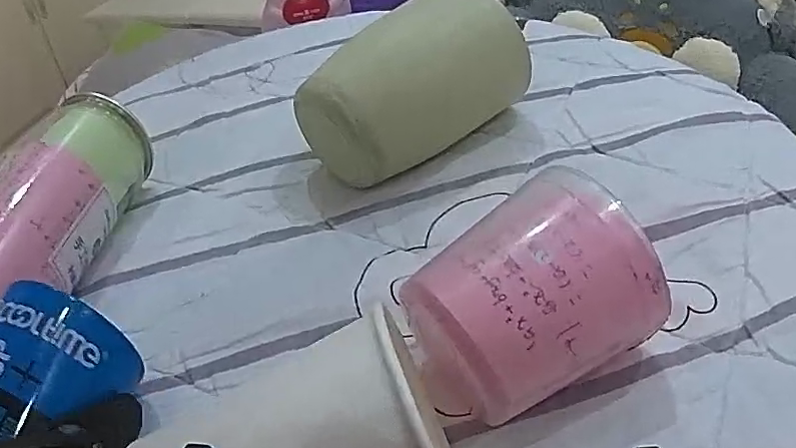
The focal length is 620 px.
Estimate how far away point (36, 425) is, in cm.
16.5
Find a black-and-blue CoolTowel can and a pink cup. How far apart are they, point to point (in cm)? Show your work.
Black-and-blue CoolTowel can: pixel (49, 358), depth: about 17.6 cm
Pink cup: pixel (556, 285), depth: about 17.9 cm
Offset in the image plane: about 16.3 cm
Depth offset = 17.9 - 17.6 = 0.3 cm
Distance = sqrt(offset in the image plane^2 + depth offset^2) = sqrt(16.3^2 + 0.3^2) = 16.3 cm
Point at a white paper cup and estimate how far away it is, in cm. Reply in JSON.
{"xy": [332, 443], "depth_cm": 13.7}
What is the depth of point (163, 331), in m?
0.253
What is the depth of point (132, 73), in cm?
111.7
